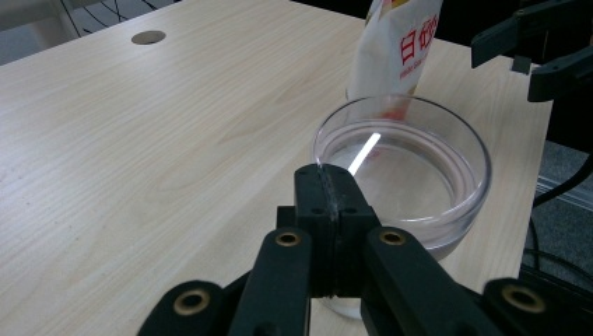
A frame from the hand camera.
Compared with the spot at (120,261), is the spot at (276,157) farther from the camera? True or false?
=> True.
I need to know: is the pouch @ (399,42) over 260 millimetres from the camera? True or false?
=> False.
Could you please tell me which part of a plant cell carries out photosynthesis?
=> The chloroplast
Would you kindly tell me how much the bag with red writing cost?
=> I can't tell from a photo.
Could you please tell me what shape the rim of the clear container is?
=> The rim of the clear container is round.
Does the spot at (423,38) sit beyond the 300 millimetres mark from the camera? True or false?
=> False.
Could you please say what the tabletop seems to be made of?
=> It seems to be made of light wood or a wood-look laminate.
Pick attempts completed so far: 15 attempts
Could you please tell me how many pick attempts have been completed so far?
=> 15 attempts
